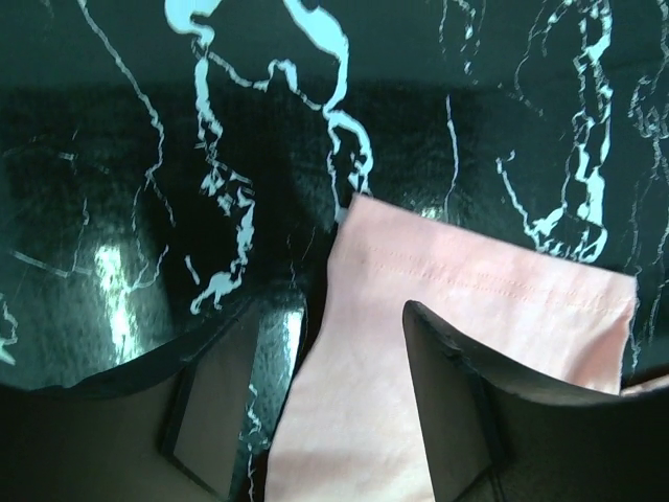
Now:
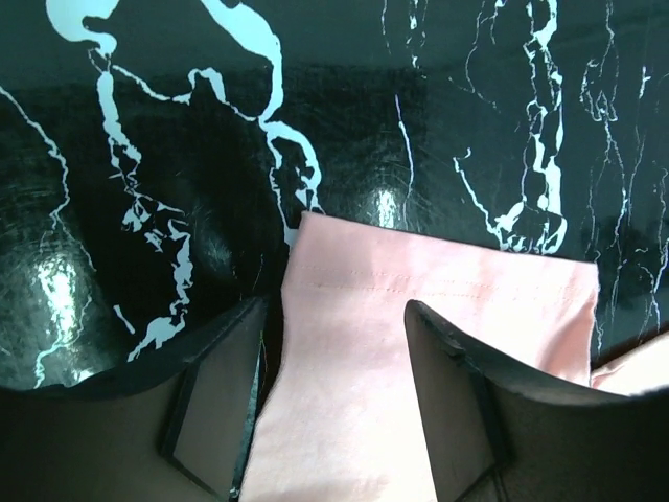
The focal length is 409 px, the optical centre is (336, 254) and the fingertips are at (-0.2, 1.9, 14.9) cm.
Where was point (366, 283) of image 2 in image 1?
[404, 266]
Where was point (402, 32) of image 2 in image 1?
[458, 41]
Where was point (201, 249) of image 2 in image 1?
[262, 216]
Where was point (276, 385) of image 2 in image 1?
[314, 348]
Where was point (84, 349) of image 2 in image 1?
[156, 292]
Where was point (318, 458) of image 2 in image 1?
[344, 426]
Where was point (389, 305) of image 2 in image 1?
[424, 290]
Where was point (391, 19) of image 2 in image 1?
[448, 28]
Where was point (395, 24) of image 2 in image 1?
[452, 33]
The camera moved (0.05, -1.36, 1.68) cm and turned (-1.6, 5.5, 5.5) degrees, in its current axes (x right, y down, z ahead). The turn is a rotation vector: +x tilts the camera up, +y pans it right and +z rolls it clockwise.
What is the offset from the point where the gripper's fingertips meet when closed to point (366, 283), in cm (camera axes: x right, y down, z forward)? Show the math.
Same point in image 1: (404, 266)
Lens distortion: small
With the camera's turn undone = (404, 266) rotated by (1.6, -5.5, -5.5) degrees = (364, 250)
Parallax in y = 250 - 283 = -33 px
Pixels from centre = 250 - 254 = -4 px
Depth = (focal length * move down - pixels from centre * move ahead) / parallax = (409 * (-1.36) - (-4) * 1.68) / (-33) = (-556.24 - (-6.72)) / (-33) = -549.52 / (-33) = 16.7 cm
Right of the camera = (x - centre x) * depth / focal length = (366 - 336) * 16.7 / 409 = 1.2 cm
Down from the camera = (y - centre y) * depth / focal length = (283 - 254) * 16.7 / 409 = 1.2 cm
Offset = (right, down, depth) - fingertips = (1.2, 1.2, 16.7) - (-0.2, 1.9, 14.9) = (1.4, -0.7, 1.8) cm
Is that point where the fingertips would close? no
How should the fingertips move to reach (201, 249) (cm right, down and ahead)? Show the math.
Same point in image 1: (262, 216)
Lens distortion: small
With the camera's turn undone = (262, 216) rotated by (1.6, -5.5, -5.5) degrees = (216, 213)
Parallax in y = 213 - 249 = -36 px
Pixels from centre = 213 - 254 = -41 px
Depth = (focal length * move down - pixels from centre * move ahead) / parallax = (409 * (-1.36) - (-41) * 1.68) / (-36) = (-556.24 - (-68.88)) / (-36) = -487.36 / (-36) = 13.5 cm
Right of the camera = (x - centre x) * depth / focal length = (201 - 336) * 13.5 / 409 = -4.5 cm
Down from the camera = (y - centre y) * depth / focal length = (249 - 254) * 13.5 / 409 = -0.2 cm
Offset = (right, down, depth) - fingertips = (-4.5, -0.2, 13.5) - (-0.2, 1.9, 14.9) = (-4.3, -2.1, -1.4) cm
Is that point where the fingertips would close? no
